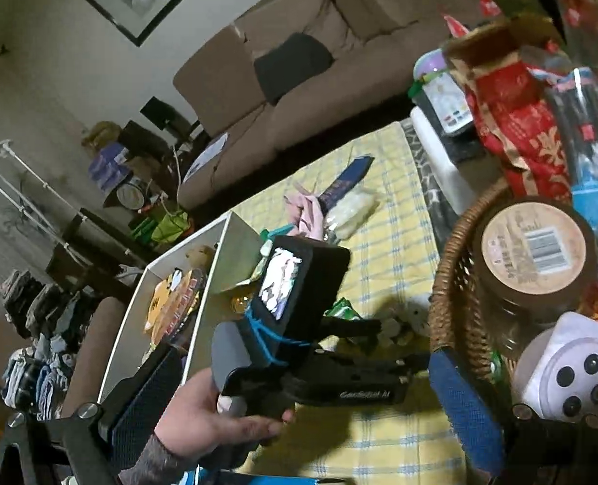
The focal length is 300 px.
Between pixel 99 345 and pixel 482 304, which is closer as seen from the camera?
pixel 482 304

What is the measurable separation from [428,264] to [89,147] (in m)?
2.464

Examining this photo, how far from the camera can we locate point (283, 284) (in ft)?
0.670

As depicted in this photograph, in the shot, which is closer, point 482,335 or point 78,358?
point 482,335

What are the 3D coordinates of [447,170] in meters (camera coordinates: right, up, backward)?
(0.154, 0.078, -0.279)

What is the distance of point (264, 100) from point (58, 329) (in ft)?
5.147

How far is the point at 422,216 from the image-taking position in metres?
0.377

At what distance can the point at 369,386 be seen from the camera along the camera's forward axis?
18.2cm

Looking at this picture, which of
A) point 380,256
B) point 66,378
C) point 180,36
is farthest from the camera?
point 180,36

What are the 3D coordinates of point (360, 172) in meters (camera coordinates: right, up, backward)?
(0.108, 0.124, -0.511)

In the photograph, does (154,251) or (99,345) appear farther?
(154,251)

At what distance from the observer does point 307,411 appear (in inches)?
11.89

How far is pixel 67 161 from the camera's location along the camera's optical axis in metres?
1.720

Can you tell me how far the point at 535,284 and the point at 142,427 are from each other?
8.27 inches

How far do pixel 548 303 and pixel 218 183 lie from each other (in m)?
1.291

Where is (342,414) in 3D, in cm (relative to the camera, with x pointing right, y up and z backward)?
(4.6, -18.2, -27.6)

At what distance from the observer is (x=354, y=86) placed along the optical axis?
950mm

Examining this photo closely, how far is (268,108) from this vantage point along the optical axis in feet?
4.520

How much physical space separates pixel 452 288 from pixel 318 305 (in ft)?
0.398

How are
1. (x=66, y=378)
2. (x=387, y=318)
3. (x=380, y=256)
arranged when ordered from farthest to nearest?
(x=66, y=378)
(x=380, y=256)
(x=387, y=318)

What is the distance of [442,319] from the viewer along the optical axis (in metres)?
0.206

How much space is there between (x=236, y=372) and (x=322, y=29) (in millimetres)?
1489

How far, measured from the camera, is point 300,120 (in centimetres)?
106.6
